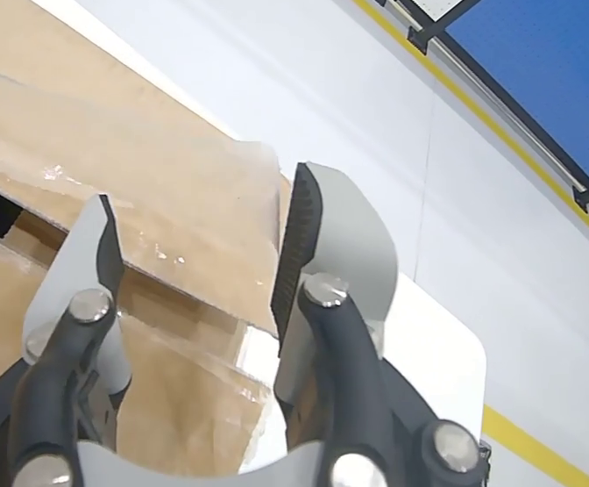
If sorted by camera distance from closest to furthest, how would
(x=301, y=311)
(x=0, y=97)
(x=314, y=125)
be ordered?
(x=301, y=311) → (x=0, y=97) → (x=314, y=125)

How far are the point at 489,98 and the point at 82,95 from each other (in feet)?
8.800

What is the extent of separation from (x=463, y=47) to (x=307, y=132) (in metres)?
1.362

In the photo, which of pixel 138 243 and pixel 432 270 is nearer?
pixel 138 243

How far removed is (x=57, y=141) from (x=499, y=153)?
8.115 feet

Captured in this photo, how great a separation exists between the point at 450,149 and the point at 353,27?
0.713 metres

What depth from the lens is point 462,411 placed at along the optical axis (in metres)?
0.554

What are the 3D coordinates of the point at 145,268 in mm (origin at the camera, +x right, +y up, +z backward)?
(-59, -11, -166)

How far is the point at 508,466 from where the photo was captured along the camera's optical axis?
5.307 ft

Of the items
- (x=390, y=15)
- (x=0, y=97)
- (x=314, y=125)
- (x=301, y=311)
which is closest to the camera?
(x=301, y=311)

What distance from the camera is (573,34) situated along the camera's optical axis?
210.8cm

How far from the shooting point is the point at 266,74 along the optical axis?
57.37 inches

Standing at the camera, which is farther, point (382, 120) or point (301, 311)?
point (382, 120)

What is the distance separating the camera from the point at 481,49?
2.289m

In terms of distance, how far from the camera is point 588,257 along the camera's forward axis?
254.2cm

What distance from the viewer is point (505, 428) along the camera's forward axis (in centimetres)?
166.5

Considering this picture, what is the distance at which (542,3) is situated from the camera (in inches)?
79.46

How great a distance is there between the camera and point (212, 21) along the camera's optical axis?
1.376m

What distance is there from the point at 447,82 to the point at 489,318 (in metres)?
1.183

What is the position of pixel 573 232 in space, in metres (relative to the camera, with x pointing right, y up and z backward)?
(1.506, 0.060, -2.543)

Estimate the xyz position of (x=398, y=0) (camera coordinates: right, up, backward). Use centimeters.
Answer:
(55.4, 124.8, -214.8)

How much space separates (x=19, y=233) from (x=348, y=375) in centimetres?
14.9
